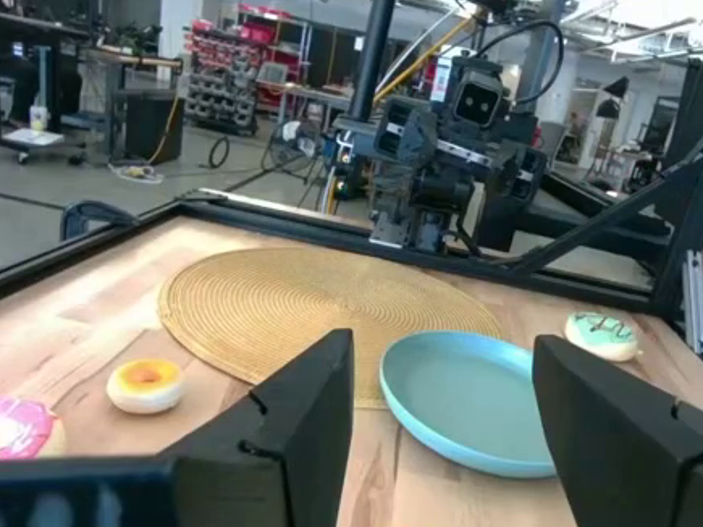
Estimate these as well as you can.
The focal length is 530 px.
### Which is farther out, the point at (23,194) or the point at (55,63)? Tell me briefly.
The farther one is the point at (55,63).

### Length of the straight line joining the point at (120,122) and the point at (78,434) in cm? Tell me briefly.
About 368.5 cm, straight-line.

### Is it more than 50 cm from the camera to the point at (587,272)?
yes

